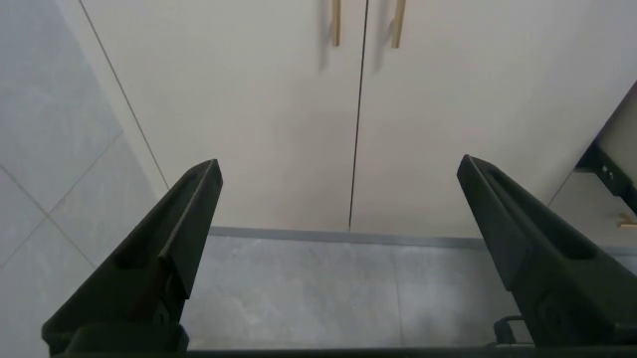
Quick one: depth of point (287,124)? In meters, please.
0.557 m
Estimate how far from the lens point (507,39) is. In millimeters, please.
433 mm
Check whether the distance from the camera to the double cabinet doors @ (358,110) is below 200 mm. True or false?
false
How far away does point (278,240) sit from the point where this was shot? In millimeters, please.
868 mm
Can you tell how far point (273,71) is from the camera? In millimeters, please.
489 mm
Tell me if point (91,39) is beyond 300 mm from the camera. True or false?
true
